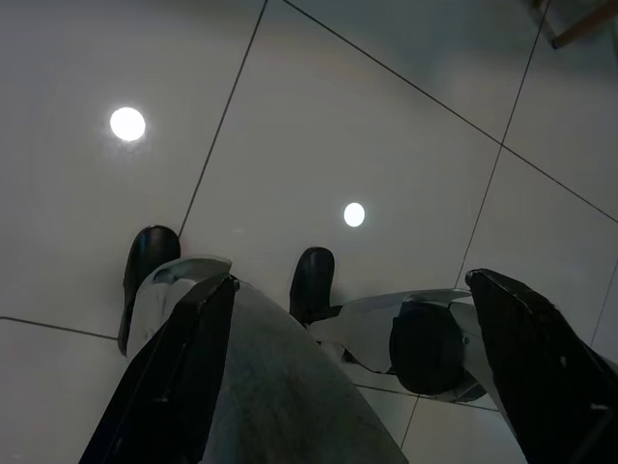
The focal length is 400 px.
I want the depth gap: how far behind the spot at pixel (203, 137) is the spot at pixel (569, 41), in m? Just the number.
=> 0.285
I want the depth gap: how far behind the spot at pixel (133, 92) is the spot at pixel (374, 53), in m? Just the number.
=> 0.161
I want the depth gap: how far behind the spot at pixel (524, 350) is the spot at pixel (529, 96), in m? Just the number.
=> 0.809
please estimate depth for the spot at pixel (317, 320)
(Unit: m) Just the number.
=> 0.604
